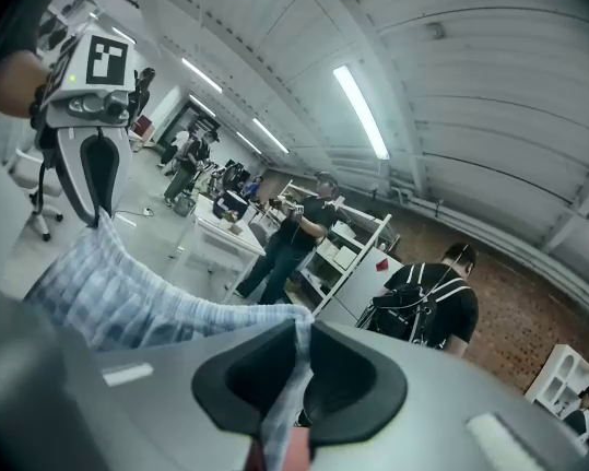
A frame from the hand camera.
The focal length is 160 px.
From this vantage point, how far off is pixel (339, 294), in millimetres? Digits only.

1956

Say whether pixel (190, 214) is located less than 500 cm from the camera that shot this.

Yes.

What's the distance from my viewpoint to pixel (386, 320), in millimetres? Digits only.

645

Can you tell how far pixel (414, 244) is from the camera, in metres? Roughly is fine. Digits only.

2.08

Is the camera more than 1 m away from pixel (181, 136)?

Yes.

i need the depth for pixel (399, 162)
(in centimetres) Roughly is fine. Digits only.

209

